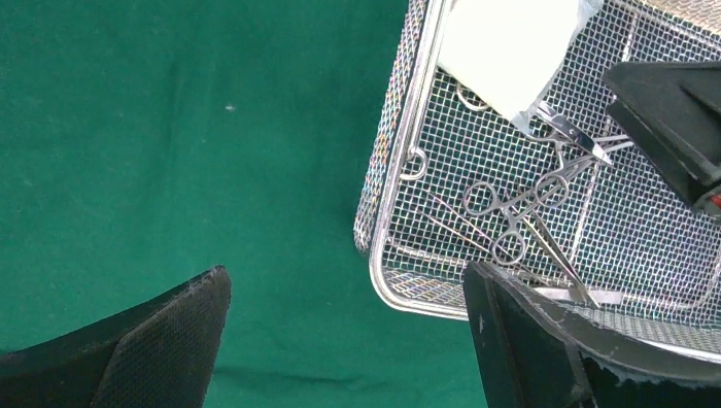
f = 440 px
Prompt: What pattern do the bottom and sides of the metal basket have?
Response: They have a fine wire mesh pattern with many small openings.

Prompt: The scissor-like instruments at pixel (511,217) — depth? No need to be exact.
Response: 0.30m.

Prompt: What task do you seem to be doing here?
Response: I seem to be handling or sorting metal surgical-style instruments in a mesh basket.

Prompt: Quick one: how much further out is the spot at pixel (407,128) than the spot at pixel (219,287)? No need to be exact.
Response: 0.08m.

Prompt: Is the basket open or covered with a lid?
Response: The basket is open at the top, with no lid over the instruments inside.

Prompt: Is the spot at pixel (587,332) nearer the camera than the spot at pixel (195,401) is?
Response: Yes.

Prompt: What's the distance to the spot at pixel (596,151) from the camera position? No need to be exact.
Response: 0.31m.

